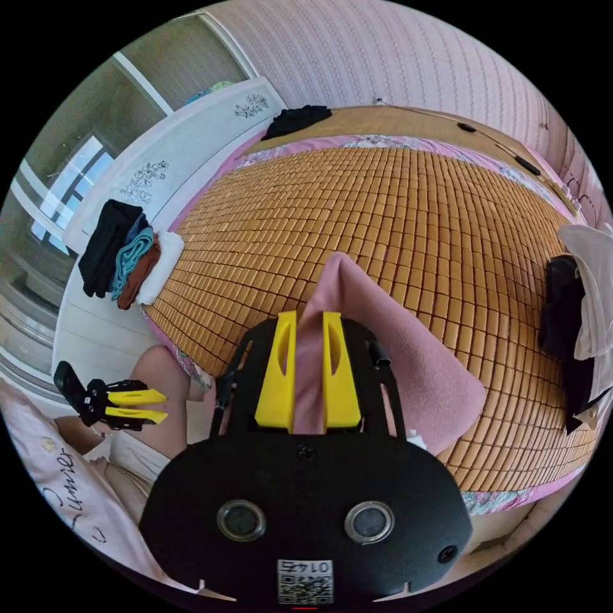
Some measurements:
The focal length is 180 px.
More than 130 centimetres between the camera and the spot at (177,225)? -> No.
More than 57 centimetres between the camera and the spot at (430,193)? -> No.
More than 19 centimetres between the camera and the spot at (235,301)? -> Yes.
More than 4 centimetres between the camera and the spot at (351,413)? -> Yes.
